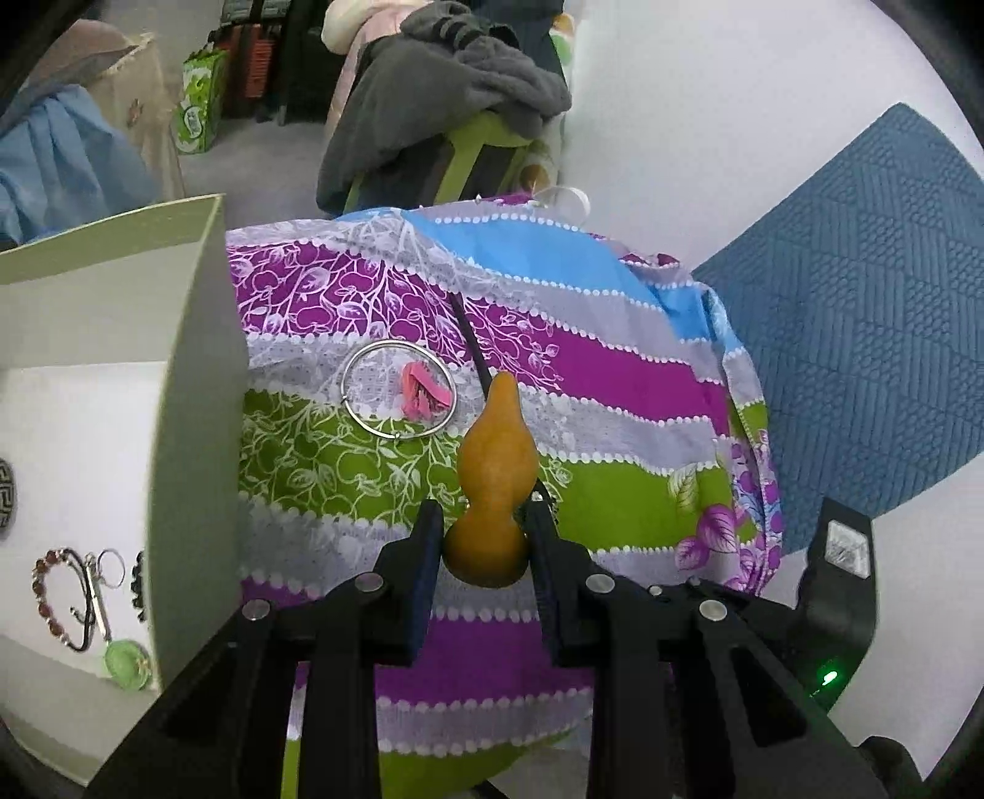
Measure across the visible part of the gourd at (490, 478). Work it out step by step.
Real span ≈ 2.6 cm
Edge pixels: (458, 475), (534, 483)
Span in the image = √((534 - 458)² + (483 - 475)²) = 76 px
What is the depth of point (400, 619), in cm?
7.1
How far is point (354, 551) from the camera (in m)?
0.157
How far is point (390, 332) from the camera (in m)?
0.220
